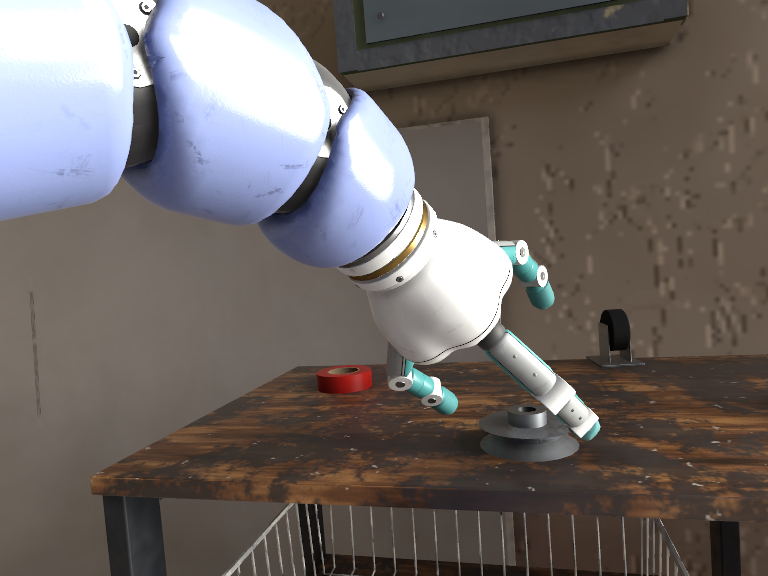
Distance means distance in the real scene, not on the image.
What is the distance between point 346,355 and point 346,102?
72.7 centimetres

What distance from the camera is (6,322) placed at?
1.114 meters

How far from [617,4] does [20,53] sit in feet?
2.552

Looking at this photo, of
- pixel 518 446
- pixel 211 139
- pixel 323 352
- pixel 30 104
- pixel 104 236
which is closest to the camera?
pixel 30 104

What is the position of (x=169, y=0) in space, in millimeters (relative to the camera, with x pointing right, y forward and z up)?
(-68, 173, 91)

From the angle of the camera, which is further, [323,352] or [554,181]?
[323,352]

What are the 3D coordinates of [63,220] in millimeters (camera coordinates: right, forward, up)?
(-633, 1075, 133)

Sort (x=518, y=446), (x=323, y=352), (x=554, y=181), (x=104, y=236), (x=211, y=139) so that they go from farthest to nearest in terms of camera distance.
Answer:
(x=104, y=236)
(x=323, y=352)
(x=554, y=181)
(x=518, y=446)
(x=211, y=139)

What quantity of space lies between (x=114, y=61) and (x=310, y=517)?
0.700 meters

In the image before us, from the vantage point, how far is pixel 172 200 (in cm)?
20.9

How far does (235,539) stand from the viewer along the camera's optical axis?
99.4 cm

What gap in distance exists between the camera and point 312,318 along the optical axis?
95.0 cm

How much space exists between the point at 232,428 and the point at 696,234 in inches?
28.38

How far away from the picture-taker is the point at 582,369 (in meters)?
0.632

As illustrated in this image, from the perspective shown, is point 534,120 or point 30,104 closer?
point 30,104

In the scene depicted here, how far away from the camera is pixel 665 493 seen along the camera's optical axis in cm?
31.1

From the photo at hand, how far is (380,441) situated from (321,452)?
48mm

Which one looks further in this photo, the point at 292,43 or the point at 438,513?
the point at 438,513

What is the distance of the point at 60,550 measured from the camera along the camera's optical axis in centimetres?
109.1

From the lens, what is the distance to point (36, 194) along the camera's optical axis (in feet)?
0.550

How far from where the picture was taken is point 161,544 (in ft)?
1.457

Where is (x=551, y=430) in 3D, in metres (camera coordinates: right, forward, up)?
(0.118, 0.384, -0.101)

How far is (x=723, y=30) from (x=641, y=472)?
0.746 m
